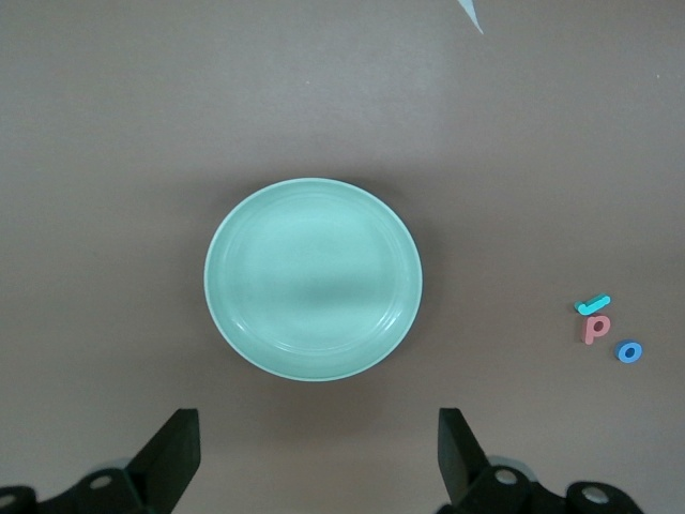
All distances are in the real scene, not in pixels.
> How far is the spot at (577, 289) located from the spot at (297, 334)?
Roughly 285 mm
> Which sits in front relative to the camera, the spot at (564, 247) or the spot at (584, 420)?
The spot at (564, 247)
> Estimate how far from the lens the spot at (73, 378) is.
Roughly 425 mm
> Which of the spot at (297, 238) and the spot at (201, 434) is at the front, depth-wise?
The spot at (297, 238)
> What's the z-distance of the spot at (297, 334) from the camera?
Roughly 414 mm
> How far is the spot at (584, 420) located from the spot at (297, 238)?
Roughly 380 mm
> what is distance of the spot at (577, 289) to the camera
Roughly 414 mm
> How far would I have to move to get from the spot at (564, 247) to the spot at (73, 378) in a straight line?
Roughly 513 mm
